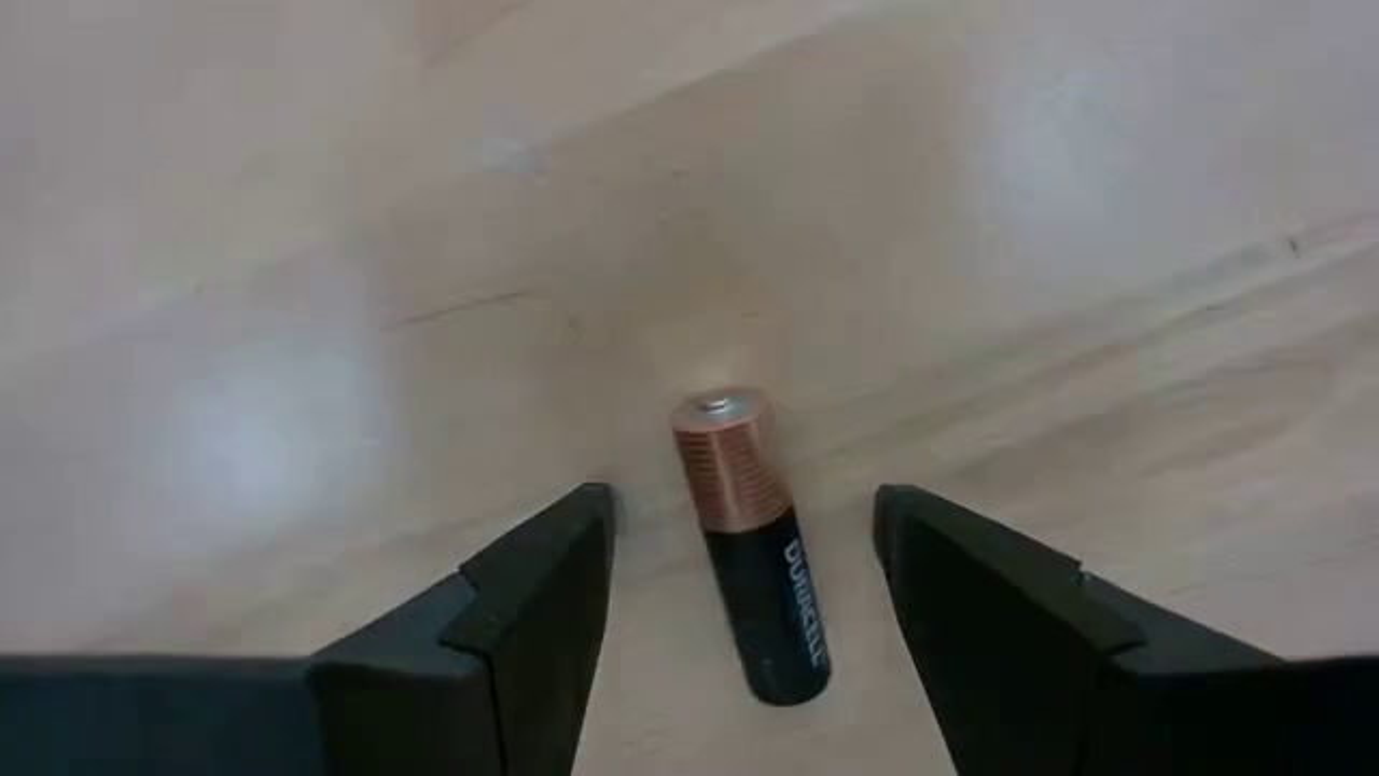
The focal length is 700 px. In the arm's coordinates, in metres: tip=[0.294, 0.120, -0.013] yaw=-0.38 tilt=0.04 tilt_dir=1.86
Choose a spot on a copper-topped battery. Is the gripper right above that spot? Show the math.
Copper-topped battery: at (753, 548)
Going straight down, the gripper lands at: (758, 515)
Gap right in the picture ≈ -0.001 m
Gap up in the picture ≈ 0.001 m
Picture right, in the arm's axes = (cos(yaw), sin(yaw)) = (cos(-0.38), sin(-0.38)) = (0.929, -0.371)
Picture up, in the arm's axes = (-sin(yaw), cos(yaw)) = (0.371, 0.929)
Move = gap right × picture right + gap up × picture up = -0.001 × (0.929, -0.371) + 0.001 × (0.371, 0.929) = (-0.001, 0.001) m
Target = tip + move = (0.294, 0.120) + (-0.001, 0.001) = (0.293, 0.121) m
Length of the move = √((-0.001)² + 0.001²) = 0.001 m
Lined up (within 0.02 m)? 0.001 < 0.02, so yes
